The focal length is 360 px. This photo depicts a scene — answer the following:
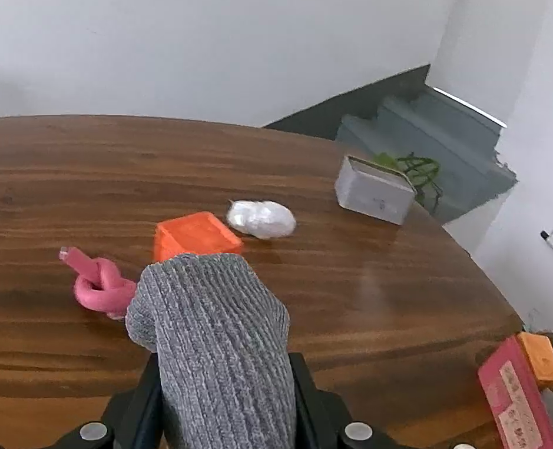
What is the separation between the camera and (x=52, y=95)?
61.62 inches

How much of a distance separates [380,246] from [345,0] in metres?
1.71

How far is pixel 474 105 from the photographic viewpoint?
5.343 feet

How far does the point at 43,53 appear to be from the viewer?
4.679 ft

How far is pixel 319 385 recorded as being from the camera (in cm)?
25.8

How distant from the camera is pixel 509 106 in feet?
4.62

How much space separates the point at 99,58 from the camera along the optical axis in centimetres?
154.3

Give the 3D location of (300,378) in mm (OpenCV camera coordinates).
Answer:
(7, 41, 91)

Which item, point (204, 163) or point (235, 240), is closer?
point (235, 240)

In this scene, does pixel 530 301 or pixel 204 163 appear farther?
pixel 530 301

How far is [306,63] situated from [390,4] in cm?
62.0

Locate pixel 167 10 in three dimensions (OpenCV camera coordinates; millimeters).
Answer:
(-485, -1071, 1498)

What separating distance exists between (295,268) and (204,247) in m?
0.13

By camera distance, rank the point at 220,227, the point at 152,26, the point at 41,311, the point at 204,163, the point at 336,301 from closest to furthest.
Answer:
the point at 41,311
the point at 220,227
the point at 336,301
the point at 204,163
the point at 152,26

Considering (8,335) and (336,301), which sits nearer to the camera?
(8,335)

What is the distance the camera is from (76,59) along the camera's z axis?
4.941 feet

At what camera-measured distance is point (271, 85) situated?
1.85 meters

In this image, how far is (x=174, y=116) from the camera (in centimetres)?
182.7

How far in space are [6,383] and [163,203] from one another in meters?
0.28

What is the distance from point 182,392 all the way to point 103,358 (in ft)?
0.59

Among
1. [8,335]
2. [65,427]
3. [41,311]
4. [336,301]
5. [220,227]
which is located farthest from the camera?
[336,301]

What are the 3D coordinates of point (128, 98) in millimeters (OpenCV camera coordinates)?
(-748, -681, 1704)

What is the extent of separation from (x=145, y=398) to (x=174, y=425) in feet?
0.03
